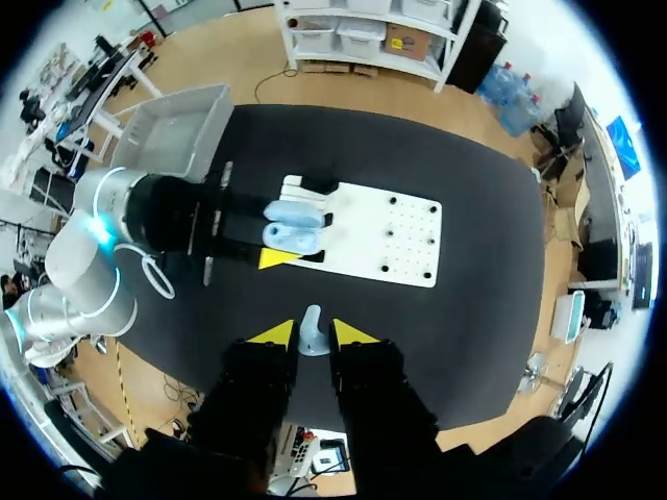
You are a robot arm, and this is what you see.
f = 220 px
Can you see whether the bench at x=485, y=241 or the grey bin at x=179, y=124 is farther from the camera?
the grey bin
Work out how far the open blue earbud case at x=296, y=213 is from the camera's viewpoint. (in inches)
6.9 in
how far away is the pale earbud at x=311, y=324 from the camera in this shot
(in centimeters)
10.1 cm
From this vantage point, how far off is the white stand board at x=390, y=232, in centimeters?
35.6 cm
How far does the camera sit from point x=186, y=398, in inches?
42.4 in
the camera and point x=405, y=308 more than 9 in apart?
yes
